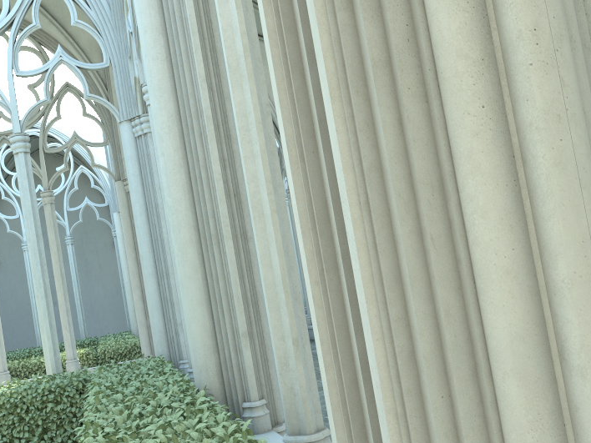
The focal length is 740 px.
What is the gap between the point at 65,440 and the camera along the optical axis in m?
8.25

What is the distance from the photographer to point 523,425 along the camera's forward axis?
57.2 inches

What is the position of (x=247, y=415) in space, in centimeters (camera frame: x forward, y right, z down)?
(501, -33, 133)

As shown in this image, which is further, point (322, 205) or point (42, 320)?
point (42, 320)

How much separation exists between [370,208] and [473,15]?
0.44 meters

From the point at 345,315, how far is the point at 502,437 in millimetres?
591

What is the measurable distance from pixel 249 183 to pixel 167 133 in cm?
172

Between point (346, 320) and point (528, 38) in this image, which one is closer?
point (528, 38)

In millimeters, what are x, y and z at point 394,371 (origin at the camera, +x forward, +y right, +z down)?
(1578, 210, 320)

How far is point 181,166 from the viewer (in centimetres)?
531

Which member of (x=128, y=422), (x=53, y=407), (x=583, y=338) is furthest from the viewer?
(x=53, y=407)

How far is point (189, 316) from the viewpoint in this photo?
5.25m

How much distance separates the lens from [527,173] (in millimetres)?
1475

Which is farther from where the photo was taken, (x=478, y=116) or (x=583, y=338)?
(x=478, y=116)

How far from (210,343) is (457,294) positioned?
385 centimetres

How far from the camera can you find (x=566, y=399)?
1.45 metres

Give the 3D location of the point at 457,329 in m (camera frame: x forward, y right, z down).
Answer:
(1.53, 0.33, 0.22)

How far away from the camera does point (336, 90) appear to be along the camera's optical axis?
1638 mm

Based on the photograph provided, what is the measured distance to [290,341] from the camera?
12.2 ft

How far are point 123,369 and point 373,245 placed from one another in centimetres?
709

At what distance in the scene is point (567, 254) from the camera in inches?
55.6

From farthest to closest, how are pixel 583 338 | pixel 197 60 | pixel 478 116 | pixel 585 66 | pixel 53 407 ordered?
pixel 53 407
pixel 197 60
pixel 585 66
pixel 478 116
pixel 583 338

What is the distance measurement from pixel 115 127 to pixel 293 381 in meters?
11.4
